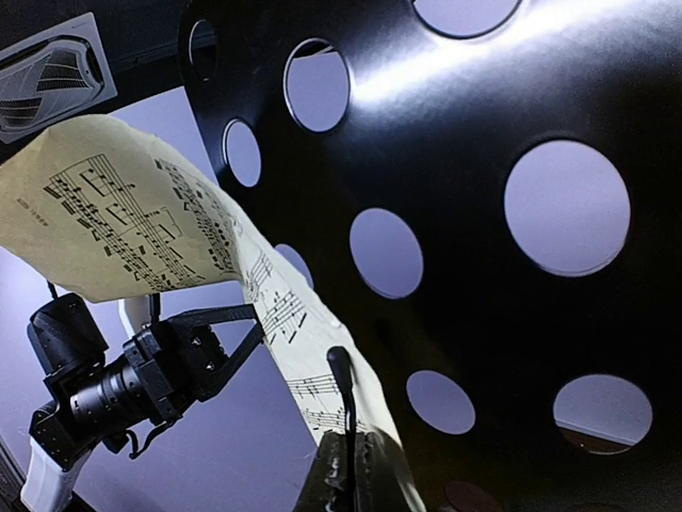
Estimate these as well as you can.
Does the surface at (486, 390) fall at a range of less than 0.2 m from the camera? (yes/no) Yes
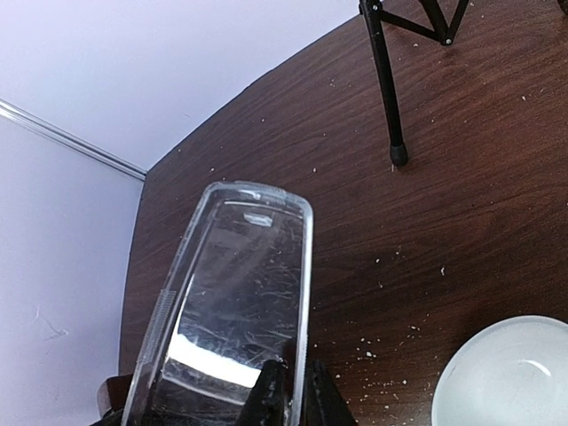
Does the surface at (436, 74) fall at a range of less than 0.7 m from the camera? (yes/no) Yes
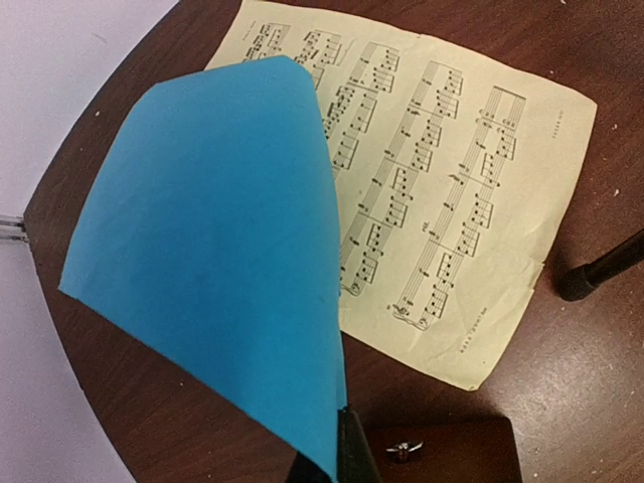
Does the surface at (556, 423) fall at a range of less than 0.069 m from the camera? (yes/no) No
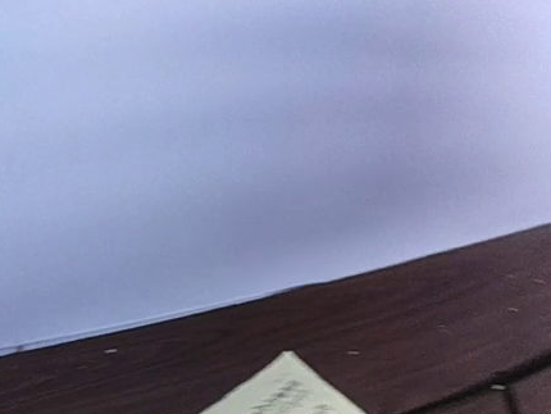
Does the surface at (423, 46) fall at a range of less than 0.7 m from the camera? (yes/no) Yes
